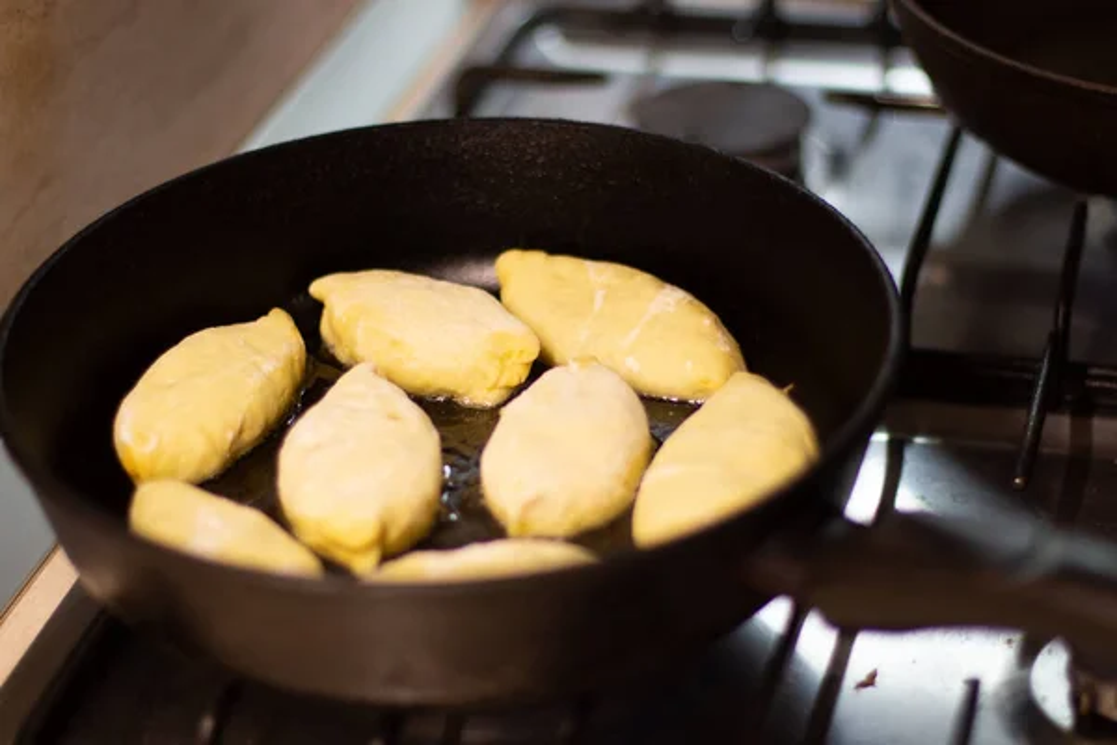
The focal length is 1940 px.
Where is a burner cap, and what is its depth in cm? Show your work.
Location: (726, 116)
Edge pixels: (632, 108), (807, 123)
Apparent span = √((807 − 632)² + (123 − 108)²) = 176 px
True span ≈ 7.4 cm
Depth = focal length × true span / apparent span = 1940 × 7.4 / 176 = 81.6 cm
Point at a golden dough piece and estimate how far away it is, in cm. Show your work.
Location: (620, 323)
Edge pixels: (497, 270), (741, 369)
Apparent span = √((741 − 497)² + (369 − 270)²) = 263 px
True span ≈ 9.2 cm
Depth = focal length × true span / apparent span = 1940 × 9.2 / 263 = 67.9 cm
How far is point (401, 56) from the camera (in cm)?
92.1
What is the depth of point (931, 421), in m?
0.68
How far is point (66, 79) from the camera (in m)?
0.69
